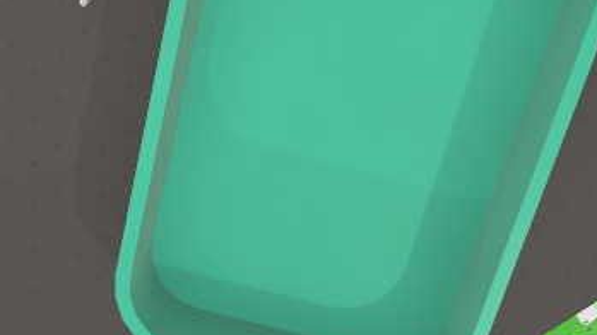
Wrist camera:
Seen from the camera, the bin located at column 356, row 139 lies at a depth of 39.7 cm.
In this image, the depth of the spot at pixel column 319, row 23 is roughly 38.3 cm.
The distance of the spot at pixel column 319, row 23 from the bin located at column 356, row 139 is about 6.0 cm.
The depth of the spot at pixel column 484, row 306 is 36.5 cm.
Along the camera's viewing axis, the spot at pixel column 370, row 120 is 39.4 cm out.
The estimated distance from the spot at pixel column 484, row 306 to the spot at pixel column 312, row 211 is 10.1 cm.
